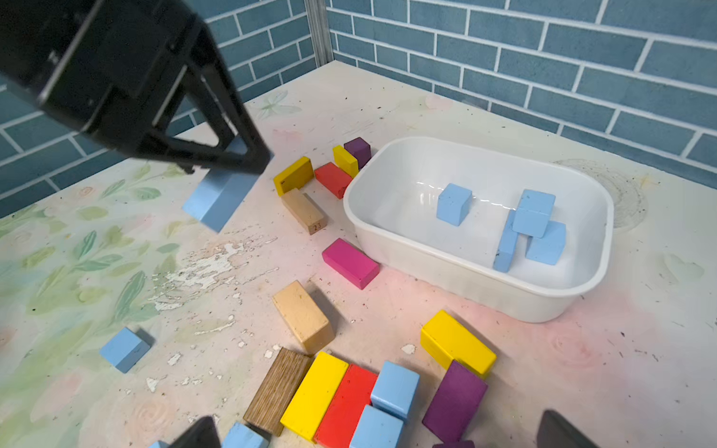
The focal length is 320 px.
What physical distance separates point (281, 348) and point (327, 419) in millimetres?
73

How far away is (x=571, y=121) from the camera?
502mm

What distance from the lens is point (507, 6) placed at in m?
0.49

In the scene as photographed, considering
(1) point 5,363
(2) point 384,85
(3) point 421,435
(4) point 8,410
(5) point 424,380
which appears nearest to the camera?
(3) point 421,435

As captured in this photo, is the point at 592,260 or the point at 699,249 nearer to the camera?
the point at 592,260

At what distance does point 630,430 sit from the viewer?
0.743 feet

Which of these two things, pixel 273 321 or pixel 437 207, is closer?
pixel 273 321

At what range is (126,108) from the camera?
14.4 centimetres

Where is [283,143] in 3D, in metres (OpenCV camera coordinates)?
(-0.125, -0.124, 0.555)

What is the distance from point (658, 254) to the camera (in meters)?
0.33

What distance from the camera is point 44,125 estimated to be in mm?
519

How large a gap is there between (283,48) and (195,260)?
1.758 feet

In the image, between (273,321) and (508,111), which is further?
(508,111)

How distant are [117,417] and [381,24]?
698mm

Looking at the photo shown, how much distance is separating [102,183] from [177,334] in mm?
339

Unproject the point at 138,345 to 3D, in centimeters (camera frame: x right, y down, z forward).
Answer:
(-20.9, 10.8, 30.7)

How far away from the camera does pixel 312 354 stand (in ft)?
0.96

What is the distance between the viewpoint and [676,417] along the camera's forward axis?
0.751ft

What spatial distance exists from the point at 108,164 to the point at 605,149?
83.1cm

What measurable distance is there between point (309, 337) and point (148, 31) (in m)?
0.22

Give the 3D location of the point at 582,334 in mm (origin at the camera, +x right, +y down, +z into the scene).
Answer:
(203, 94, 279)

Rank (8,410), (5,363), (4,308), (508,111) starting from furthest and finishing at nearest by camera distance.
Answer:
(508,111), (4,308), (5,363), (8,410)

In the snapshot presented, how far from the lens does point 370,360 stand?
286 mm
